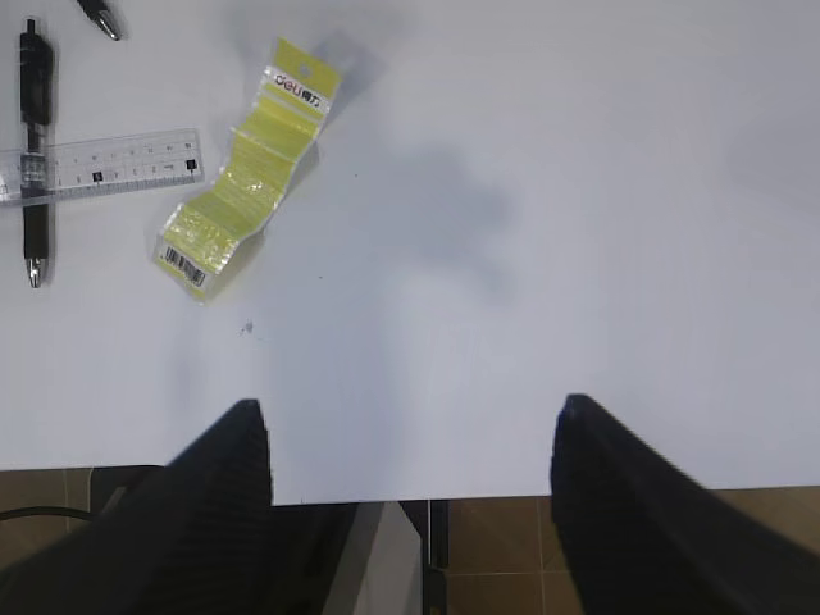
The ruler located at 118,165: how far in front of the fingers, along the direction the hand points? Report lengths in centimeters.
25.0

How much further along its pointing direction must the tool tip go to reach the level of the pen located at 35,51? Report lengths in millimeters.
272

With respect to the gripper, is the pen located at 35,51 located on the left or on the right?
left

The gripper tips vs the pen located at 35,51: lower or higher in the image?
lower

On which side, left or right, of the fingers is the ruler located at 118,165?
left

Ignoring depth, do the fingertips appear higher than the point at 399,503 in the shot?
yes

